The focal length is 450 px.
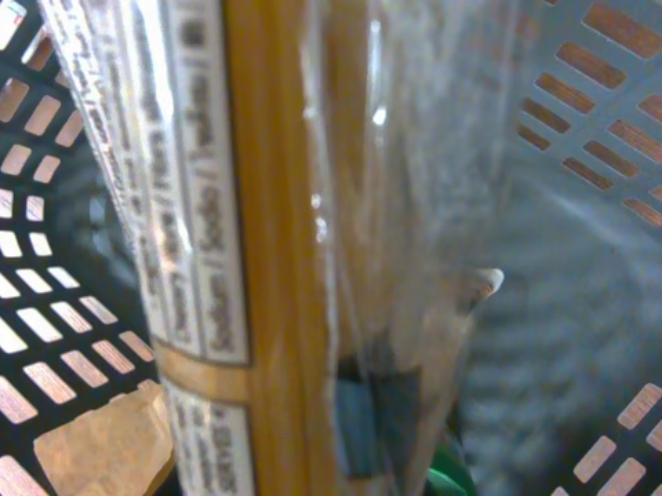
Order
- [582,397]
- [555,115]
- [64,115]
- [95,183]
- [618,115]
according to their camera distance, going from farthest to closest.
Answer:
[95,183] → [64,115] → [582,397] → [555,115] → [618,115]

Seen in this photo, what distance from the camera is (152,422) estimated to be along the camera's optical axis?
198 mm

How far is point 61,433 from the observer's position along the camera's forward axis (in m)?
0.17

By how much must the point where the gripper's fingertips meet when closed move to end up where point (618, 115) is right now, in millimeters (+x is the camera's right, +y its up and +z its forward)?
(127, 91, 100)

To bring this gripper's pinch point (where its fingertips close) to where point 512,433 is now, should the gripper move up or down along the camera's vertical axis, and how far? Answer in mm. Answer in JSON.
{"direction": "down", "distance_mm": 72}

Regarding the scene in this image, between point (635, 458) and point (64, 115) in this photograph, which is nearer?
point (635, 458)

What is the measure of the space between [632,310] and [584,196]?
0.07m

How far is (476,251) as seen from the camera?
0.27 meters

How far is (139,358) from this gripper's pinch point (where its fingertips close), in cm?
20.5

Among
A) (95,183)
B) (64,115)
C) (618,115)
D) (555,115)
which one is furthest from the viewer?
(95,183)

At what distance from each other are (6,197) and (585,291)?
35.4 centimetres

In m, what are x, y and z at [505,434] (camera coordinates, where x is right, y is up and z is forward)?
(0.100, -0.108, 0.263)

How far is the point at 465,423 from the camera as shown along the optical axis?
26.8 cm

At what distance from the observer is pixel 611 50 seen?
0.550ft

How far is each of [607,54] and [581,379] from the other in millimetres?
172

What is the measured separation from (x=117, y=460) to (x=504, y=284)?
21.9cm

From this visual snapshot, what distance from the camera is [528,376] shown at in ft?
0.86

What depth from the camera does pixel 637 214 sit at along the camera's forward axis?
0.24 m

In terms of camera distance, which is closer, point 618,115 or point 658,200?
point 618,115

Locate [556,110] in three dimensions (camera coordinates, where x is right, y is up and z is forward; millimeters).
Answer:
(105, 64, 214)

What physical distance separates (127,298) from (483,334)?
9.13 inches

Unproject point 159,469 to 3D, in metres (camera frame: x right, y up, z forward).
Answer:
(-0.073, -0.095, 0.187)

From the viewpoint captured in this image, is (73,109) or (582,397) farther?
(73,109)

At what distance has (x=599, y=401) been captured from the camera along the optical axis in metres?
0.25

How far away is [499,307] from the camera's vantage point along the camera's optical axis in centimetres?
26.7

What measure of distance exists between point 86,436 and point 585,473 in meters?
0.24

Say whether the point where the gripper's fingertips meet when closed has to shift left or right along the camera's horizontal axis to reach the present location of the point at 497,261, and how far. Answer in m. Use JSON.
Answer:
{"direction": "right", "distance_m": 0.103}
